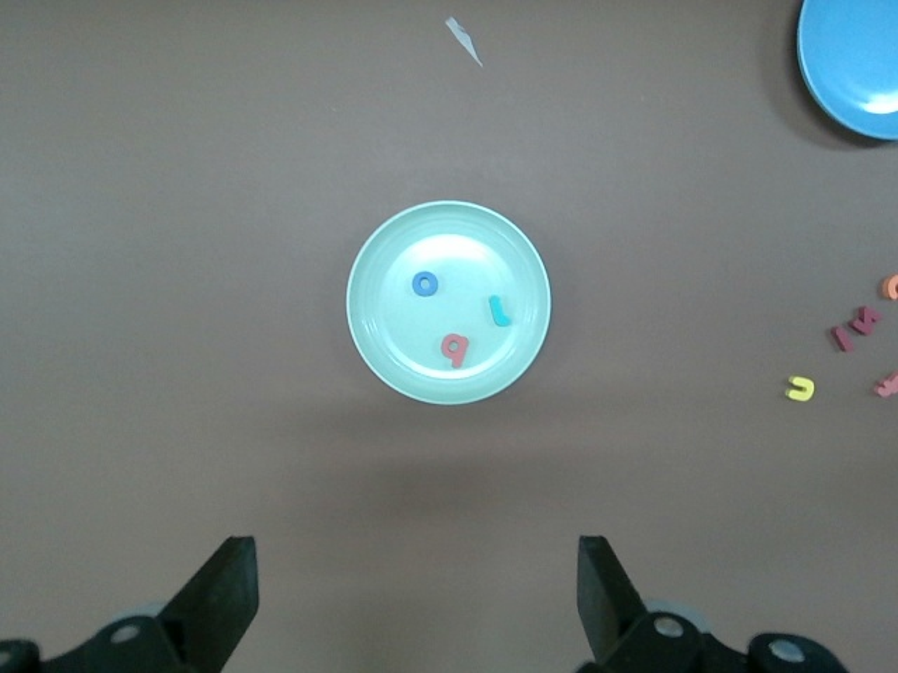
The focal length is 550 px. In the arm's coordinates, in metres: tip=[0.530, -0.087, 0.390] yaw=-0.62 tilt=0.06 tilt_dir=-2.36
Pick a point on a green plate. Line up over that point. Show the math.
Green plate: at (446, 293)
Where the gripper would land: (447, 347)
Error right in the picture: about 0.000 m
Error up in the picture: about 0.054 m
Picture right, in the arm's axes = (cos(yaw), sin(yaw)) = (cos(-0.62), sin(-0.62)) = (0.814, -0.581)
Picture up, in the arm's axes = (-sin(yaw), cos(yaw)) = (0.581, 0.814)
Move = error right * picture right + error up * picture up = 0.000 * (0.814, -0.581) + 0.054 * (0.581, 0.814) = (0.031, 0.044) m
New position = tip + move = (0.530, -0.087) + (0.031, 0.044) = (0.561, -0.043) m
Distance to move = sqrt(0.031^2 + 0.044^2) = 0.054 m
Lined up to begin with (within 0.02 m)? 0.054 >= 0.02, so no
